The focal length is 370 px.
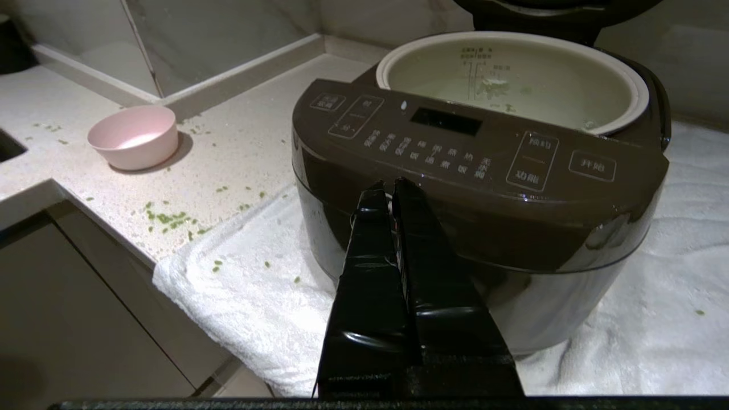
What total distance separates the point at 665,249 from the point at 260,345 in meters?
0.42

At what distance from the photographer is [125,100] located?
67.2 cm

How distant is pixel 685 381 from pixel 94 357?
89.6 cm

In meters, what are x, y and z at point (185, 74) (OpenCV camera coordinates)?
(-0.300, -0.230, 0.630)

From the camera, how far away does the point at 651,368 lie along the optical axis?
0.981 feet

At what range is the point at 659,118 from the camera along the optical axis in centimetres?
29.7

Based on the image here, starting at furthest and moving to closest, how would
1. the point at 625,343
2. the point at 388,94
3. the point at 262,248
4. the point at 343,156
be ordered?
the point at 262,248, the point at 625,343, the point at 388,94, the point at 343,156

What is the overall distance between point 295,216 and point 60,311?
0.49 m

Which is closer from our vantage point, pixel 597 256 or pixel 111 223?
pixel 597 256

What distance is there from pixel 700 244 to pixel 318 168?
16.35 inches

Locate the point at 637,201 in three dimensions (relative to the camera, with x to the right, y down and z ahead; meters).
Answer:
(0.138, -0.004, 0.184)

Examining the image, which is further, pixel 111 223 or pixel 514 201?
pixel 111 223

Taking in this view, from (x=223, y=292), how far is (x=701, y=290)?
464mm

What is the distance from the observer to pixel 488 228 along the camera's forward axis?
0.19 meters

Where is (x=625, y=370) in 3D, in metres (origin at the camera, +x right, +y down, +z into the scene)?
(0.212, 0.130, 0.296)

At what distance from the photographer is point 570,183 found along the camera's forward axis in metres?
0.19

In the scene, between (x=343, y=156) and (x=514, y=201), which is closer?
(x=514, y=201)

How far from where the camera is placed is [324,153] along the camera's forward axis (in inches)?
9.01

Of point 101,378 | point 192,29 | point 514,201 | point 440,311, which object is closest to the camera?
point 440,311

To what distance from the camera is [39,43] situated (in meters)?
0.82

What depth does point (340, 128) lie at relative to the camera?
23.8 cm

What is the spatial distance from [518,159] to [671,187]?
0.37 metres

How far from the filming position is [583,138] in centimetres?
20.9
